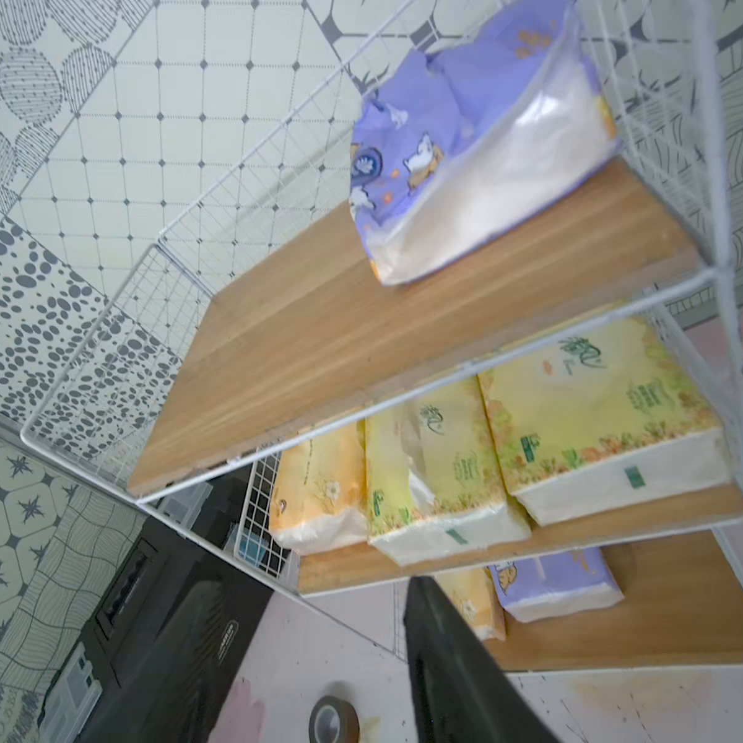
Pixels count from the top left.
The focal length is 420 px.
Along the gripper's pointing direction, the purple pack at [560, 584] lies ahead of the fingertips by 19.6 centimetres.
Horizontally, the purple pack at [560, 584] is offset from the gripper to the right.
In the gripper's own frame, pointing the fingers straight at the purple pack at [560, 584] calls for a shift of 22.8 centimetres right and 25.1 centimetres down.
